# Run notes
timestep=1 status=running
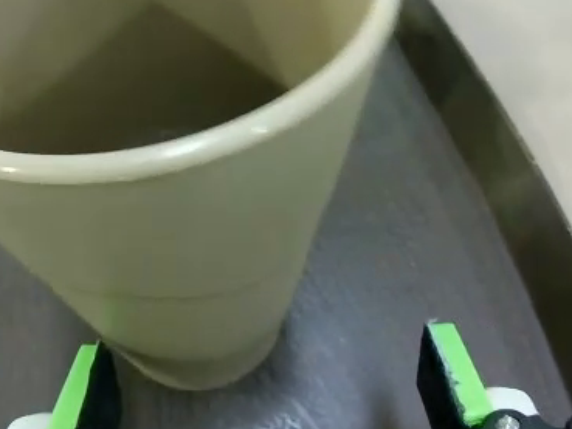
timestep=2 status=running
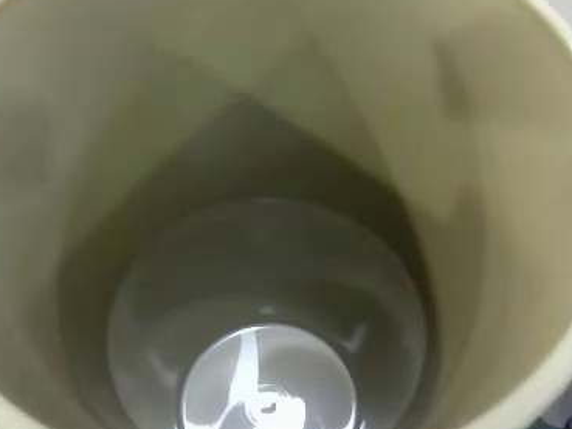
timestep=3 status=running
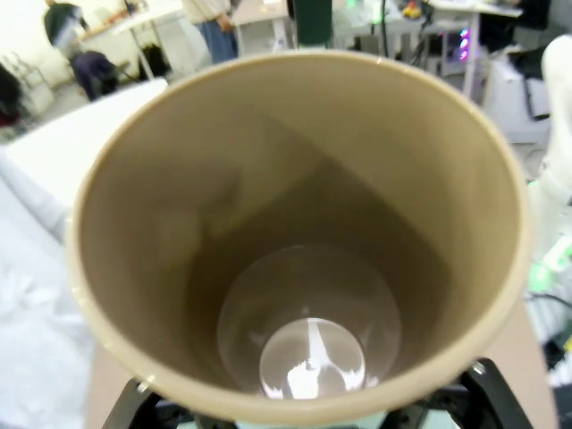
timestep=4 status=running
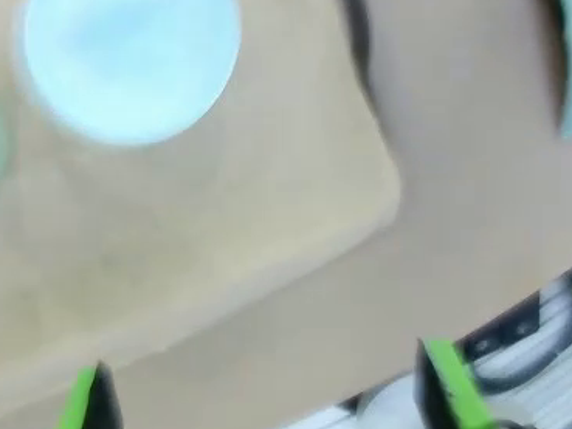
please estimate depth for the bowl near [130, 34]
272 millimetres.

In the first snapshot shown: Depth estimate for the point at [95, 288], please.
104 millimetres.

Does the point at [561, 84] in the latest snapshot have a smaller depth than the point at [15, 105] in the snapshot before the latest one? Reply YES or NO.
YES.

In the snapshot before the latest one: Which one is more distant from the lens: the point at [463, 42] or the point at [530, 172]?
The point at [463, 42].

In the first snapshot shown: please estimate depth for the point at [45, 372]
197 millimetres.

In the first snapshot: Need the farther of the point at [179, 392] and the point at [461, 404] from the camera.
The point at [179, 392].

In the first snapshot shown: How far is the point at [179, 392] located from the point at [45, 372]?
52 millimetres.

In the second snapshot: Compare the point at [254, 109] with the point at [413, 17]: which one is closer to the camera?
The point at [413, 17].

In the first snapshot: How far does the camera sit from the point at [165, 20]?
128 millimetres.

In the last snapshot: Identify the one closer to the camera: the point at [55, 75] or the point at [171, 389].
The point at [55, 75].

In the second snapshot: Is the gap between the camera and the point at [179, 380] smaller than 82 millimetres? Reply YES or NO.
NO.

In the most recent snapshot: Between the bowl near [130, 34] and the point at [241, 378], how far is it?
266 millimetres.

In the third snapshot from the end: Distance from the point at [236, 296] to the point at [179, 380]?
29 millimetres.

